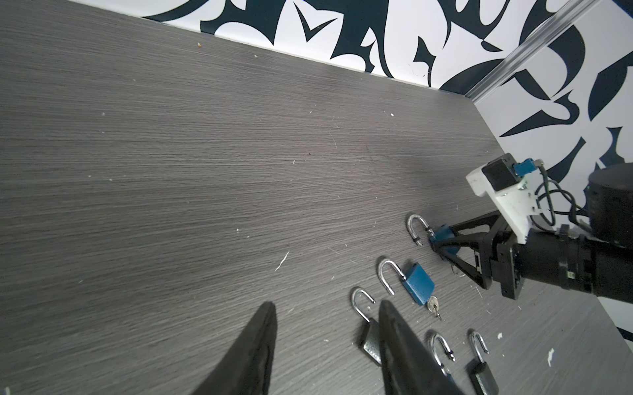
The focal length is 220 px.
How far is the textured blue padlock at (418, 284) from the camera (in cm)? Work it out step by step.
Physical span: about 3.6 cm
Opposite edges: (408, 292), (429, 276)
Span in pixels = sqrt((429 - 408)^2 + (292 - 276)^2) = 26 px
Distance = focal length * physical span / span in pixels = 220 * 3.6 / 26 = 30.5 cm
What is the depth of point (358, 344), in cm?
23.6
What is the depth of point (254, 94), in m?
0.33
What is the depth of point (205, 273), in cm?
20.7
